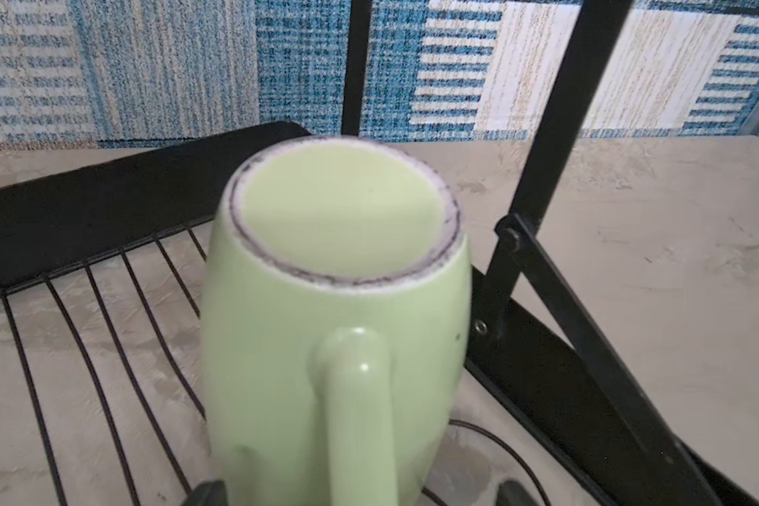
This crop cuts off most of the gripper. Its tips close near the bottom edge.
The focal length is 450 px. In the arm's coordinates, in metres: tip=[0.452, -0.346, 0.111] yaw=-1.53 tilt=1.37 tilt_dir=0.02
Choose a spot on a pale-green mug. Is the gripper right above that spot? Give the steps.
Pale-green mug: at (337, 347)
Where the gripper would land: (362, 505)
Offset right in the picture: about -0.008 m
Offset up in the picture: about 0.014 m
Picture right, in the arm's axes = (cos(yaw), sin(yaw)) = (cos(-1.53), sin(-1.53)) = (0.041, -0.999)
Picture up, in the arm's axes = (-sin(yaw), cos(yaw)) = (0.999, 0.041)
Move = offset right * picture right + offset up * picture up = -0.008 * (0.041, -0.999) + 0.014 * (0.999, 0.041) = (0.014, 0.009) m
Goal = tip + move = (0.452, -0.346) + (0.014, 0.009) = (0.466, -0.337) m
Length of the move = sqrt(0.014^2 + 0.009^2) = 0.017 m
Lined up (within 0.02 m)? 0.017 < 0.02, so yes
